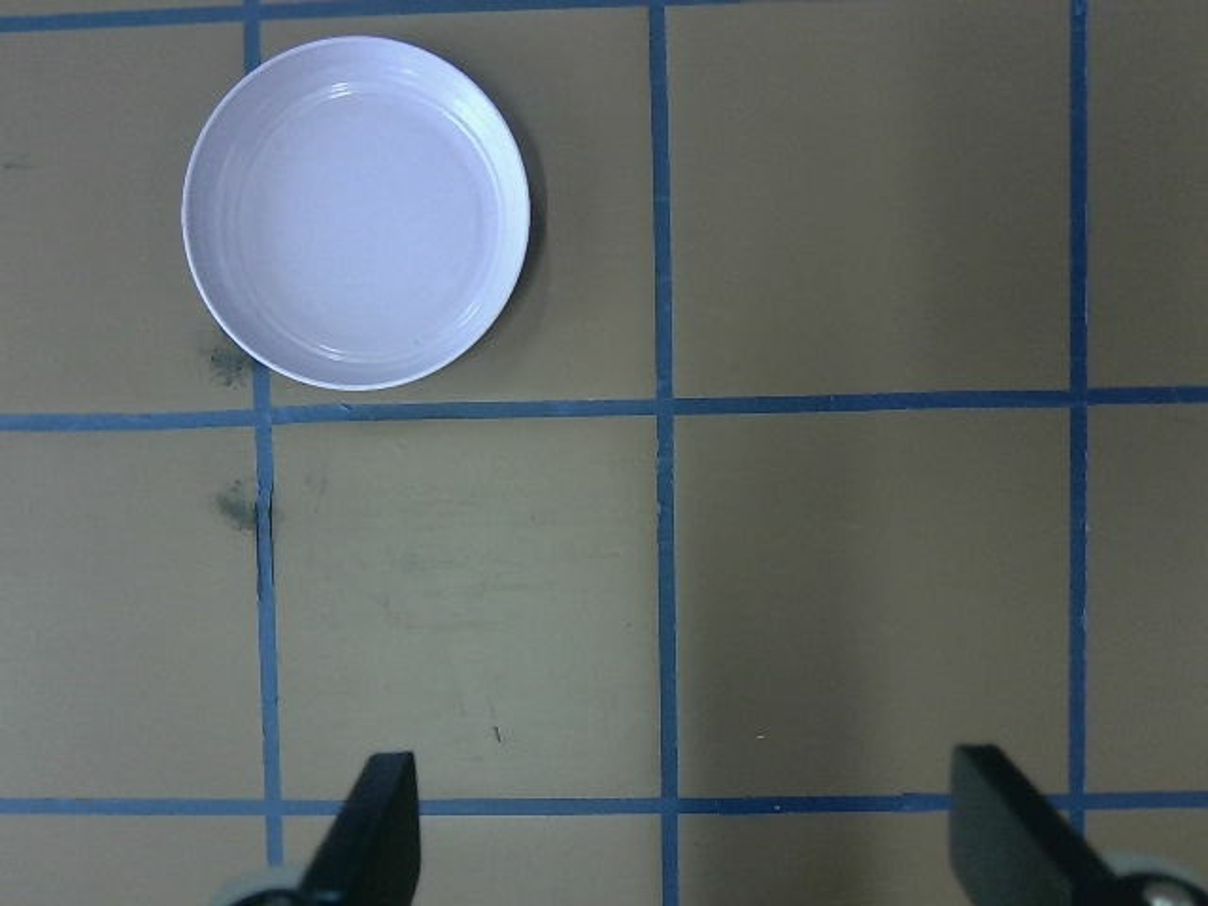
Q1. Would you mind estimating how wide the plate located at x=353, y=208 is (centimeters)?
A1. 19.7 centimeters

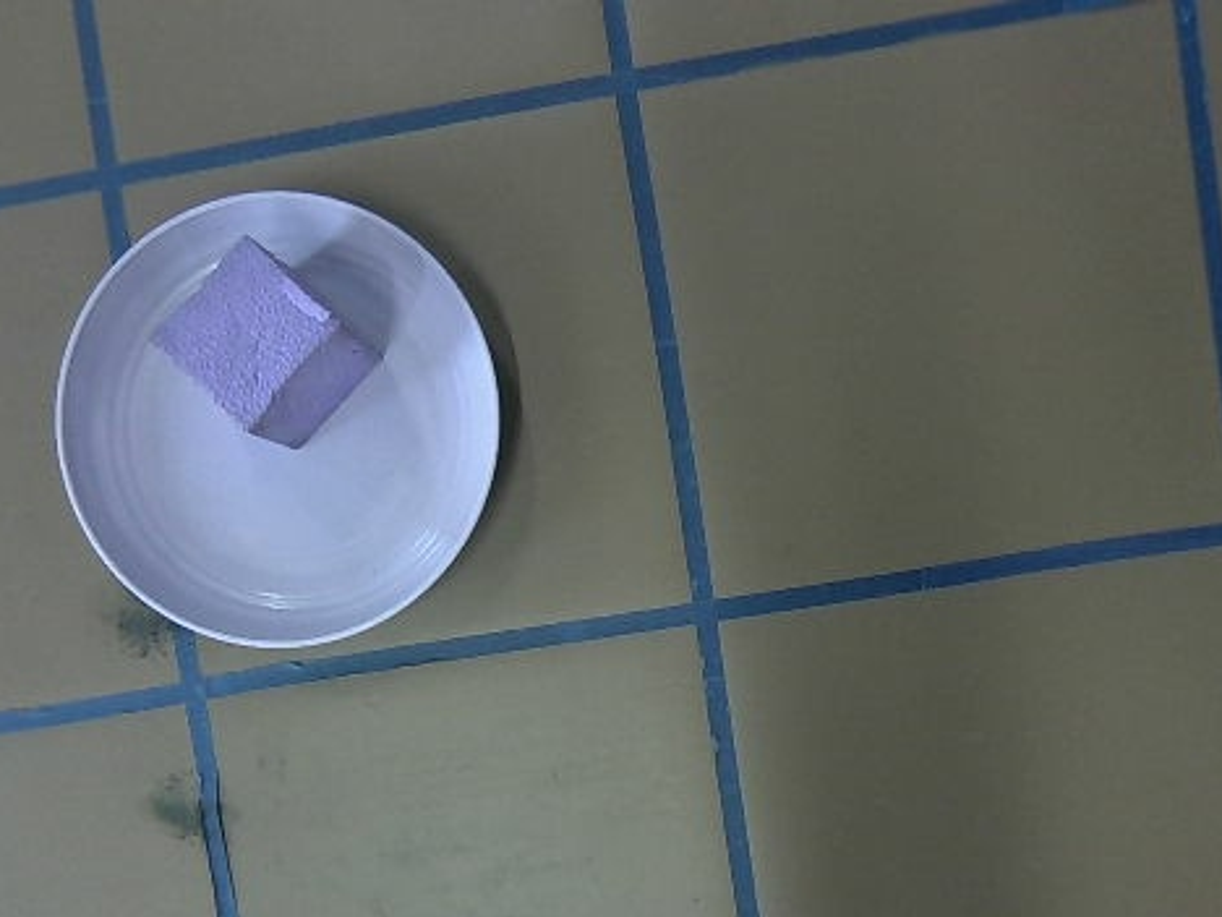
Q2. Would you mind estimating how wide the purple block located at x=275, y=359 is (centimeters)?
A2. 7.5 centimeters

